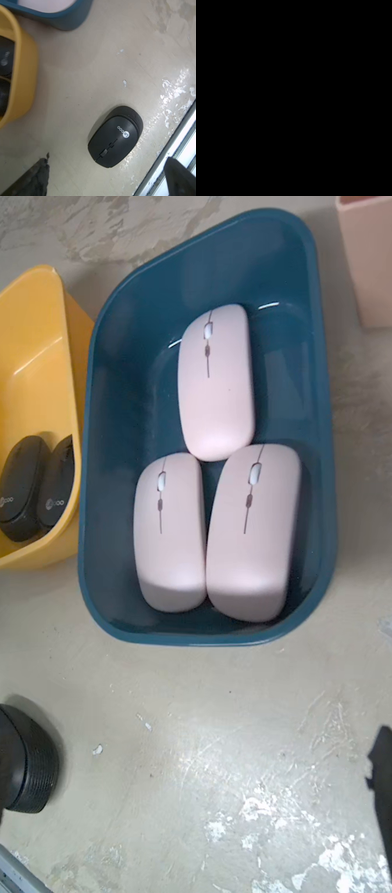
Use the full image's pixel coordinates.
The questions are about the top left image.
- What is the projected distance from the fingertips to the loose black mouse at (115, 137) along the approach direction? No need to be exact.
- ~82mm
